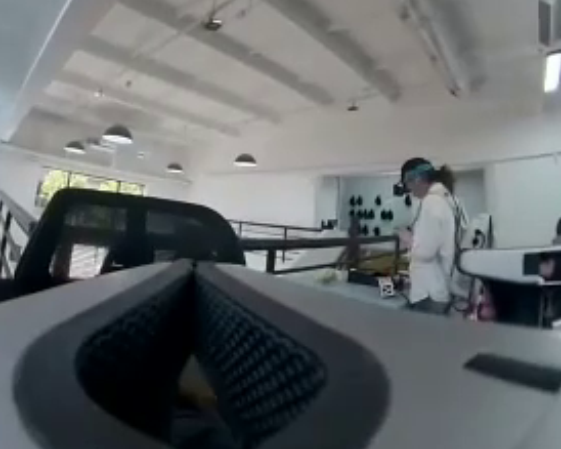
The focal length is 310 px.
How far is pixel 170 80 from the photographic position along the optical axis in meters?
4.979

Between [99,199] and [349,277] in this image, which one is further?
[349,277]

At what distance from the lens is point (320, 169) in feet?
22.073

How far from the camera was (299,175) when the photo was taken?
22.431ft

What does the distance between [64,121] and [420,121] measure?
7.603 metres

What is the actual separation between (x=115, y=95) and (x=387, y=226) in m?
6.821

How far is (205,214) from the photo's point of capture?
0.548 meters

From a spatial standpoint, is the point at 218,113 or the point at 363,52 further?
the point at 218,113

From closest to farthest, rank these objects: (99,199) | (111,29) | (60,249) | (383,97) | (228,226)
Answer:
1. (60,249)
2. (99,199)
3. (228,226)
4. (111,29)
5. (383,97)

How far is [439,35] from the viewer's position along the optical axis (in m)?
3.454

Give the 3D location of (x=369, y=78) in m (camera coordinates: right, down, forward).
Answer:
(1.612, -2.326, 4.950)

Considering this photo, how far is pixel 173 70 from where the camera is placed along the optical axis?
494.0 cm

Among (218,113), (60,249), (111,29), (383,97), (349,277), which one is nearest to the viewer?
(60,249)

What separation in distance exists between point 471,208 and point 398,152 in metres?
2.025

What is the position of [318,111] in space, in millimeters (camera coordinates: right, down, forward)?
(920, -2425, 6723)

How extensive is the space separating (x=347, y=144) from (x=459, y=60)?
112.24 inches

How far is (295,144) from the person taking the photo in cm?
685.5

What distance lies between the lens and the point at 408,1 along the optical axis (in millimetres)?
2738

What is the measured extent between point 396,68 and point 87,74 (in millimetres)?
5806

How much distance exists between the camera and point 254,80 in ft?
18.138

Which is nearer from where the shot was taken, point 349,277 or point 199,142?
point 349,277

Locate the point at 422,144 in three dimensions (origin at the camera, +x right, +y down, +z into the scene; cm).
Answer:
(288.8, -142.5, 615.2)

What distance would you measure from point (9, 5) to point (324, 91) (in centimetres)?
598.3
